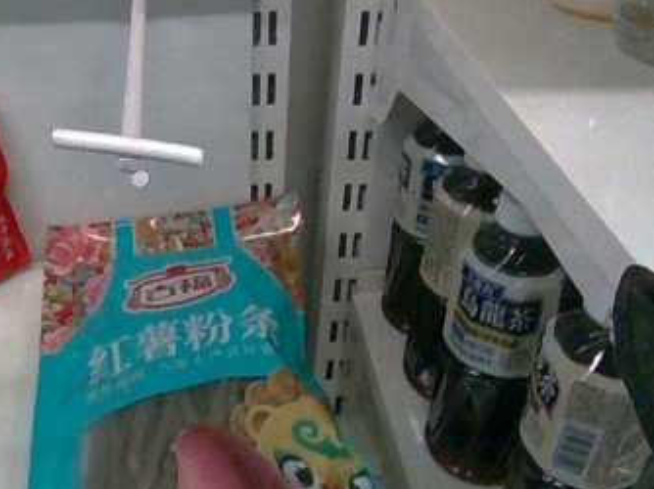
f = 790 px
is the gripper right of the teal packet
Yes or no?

yes

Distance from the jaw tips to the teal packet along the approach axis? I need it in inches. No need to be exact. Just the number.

8

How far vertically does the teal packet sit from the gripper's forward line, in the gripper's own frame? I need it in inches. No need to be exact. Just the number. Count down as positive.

+11

